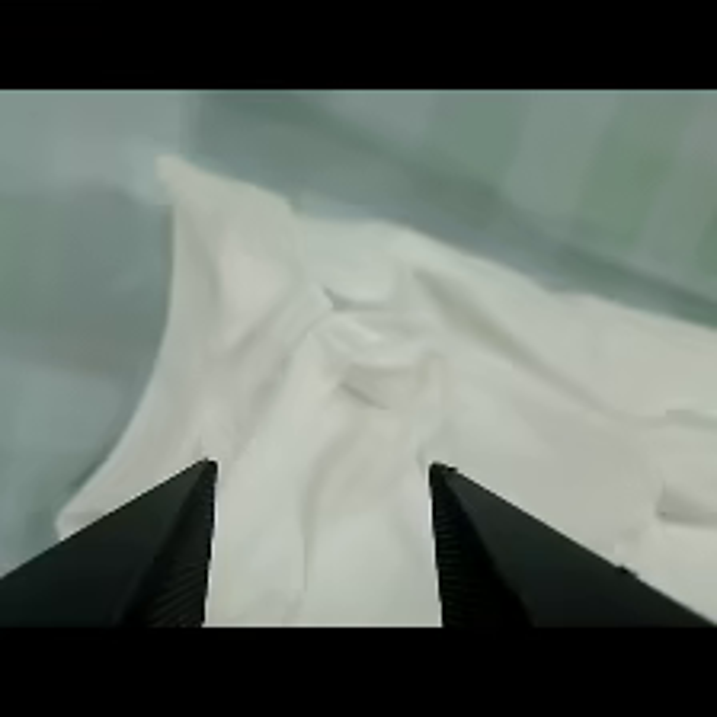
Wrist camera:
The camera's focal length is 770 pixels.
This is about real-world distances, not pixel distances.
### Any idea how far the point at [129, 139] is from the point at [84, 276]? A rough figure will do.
approx. 4 cm

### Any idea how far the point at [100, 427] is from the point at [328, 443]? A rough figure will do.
approx. 9 cm

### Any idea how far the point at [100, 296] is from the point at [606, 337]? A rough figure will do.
approx. 22 cm

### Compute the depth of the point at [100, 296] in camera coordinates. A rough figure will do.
approx. 25 cm

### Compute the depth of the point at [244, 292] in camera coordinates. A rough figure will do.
approx. 26 cm

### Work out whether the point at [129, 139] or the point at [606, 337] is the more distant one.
the point at [606, 337]

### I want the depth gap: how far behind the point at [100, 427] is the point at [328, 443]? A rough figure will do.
approx. 4 cm

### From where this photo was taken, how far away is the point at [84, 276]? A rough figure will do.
approx. 24 cm

